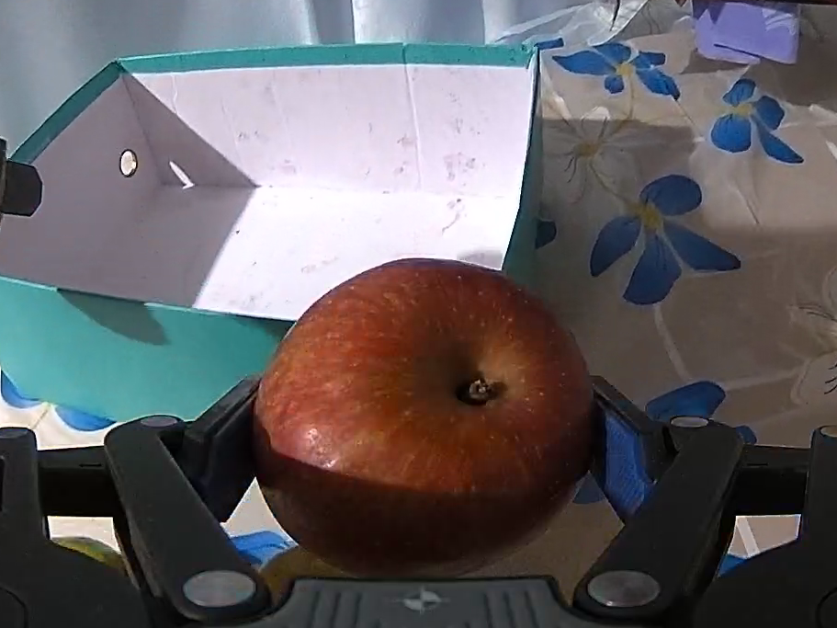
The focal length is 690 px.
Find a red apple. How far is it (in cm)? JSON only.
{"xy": [424, 415], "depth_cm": 10.2}
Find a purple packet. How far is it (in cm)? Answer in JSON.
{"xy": [748, 33], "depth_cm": 41.0}
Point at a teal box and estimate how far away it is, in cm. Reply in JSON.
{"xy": [109, 350], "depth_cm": 27.3}
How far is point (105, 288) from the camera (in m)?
0.414
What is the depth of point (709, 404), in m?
0.302
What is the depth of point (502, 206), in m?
0.434
